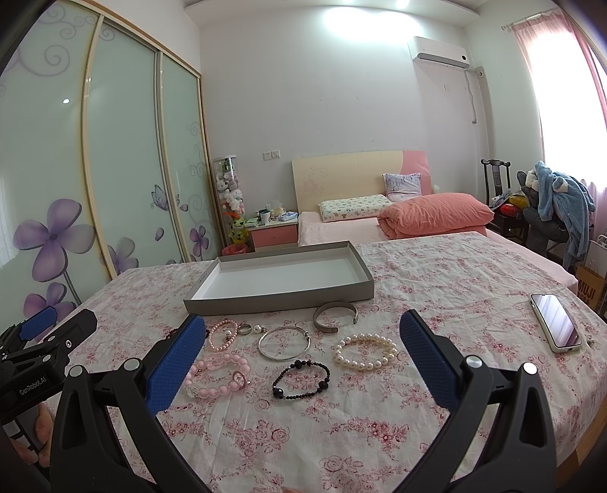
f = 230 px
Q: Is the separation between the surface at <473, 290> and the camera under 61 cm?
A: Yes.
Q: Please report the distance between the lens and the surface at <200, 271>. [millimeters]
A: I'd say 579 mm.
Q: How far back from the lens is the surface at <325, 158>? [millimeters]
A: Roughly 2257 mm.
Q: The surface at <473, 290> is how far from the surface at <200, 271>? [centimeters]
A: Close to 62.4 cm.
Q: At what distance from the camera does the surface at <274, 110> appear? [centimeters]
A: Estimated at 214.3 cm.
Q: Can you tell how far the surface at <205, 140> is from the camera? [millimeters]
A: Roughly 2194 mm from the viewpoint.
